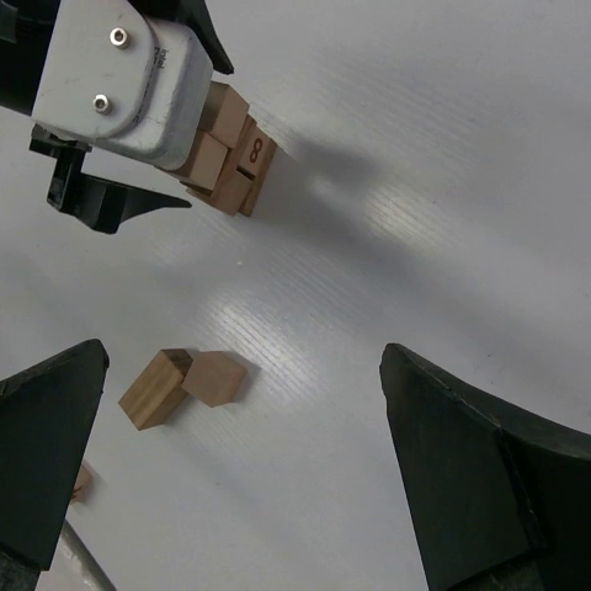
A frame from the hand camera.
1. To keep clear of the block at (154, 397), should the operator jog the gripper to the left or right, as seen in the camera image?
right
2. Imagine wiping the image blank with a sideways stroke beginning at the right border. Does the block at (154, 397) vanish ahead of the centre point?
no
